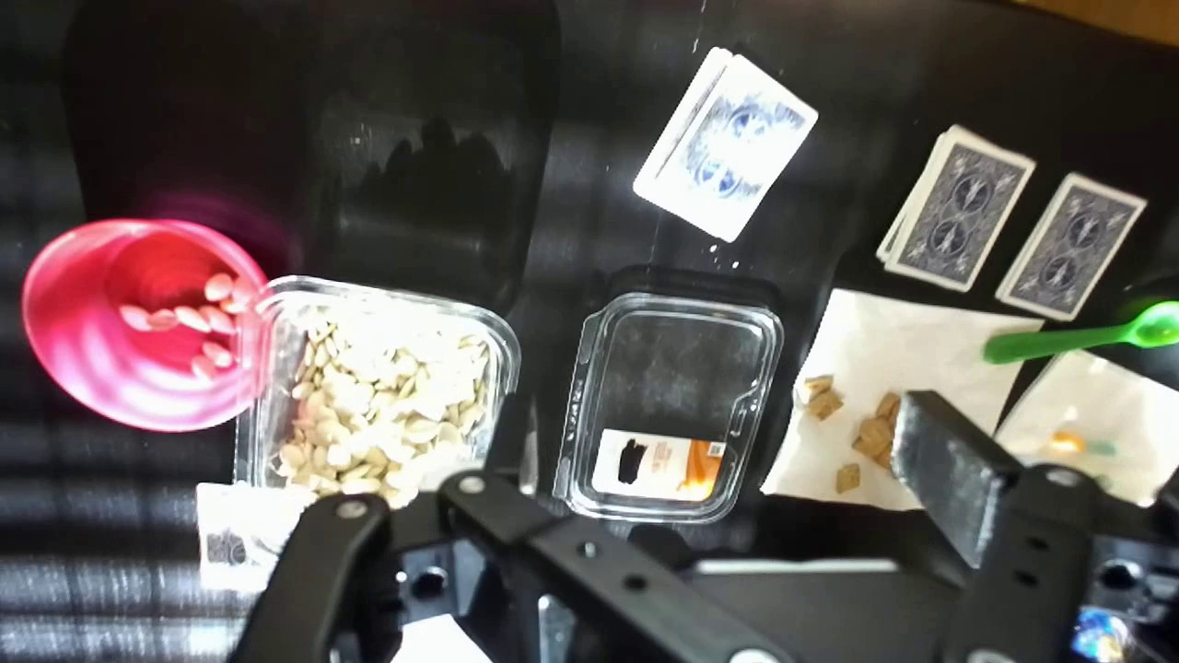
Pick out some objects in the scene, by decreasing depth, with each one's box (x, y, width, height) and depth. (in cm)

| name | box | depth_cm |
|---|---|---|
| white paper napkin | [997, 351, 182, 154] | 51.1 |
| brown cereal square | [835, 463, 25, 31] | 49.9 |
| white paper napkin | [762, 289, 281, 221] | 45.8 |
| clear plastic container | [554, 293, 228, 230] | 45.5 |
| green plastic spoon | [983, 301, 196, 63] | 44.7 |
| playing card deck | [996, 173, 150, 148] | 44.2 |
| playing card deck | [877, 125, 158, 167] | 43.4 |
| playing card deck | [634, 48, 184, 193] | 39.7 |
| pink plastic cup | [22, 219, 244, 213] | 37.4 |
| clear plastic container | [234, 276, 286, 211] | 35.9 |

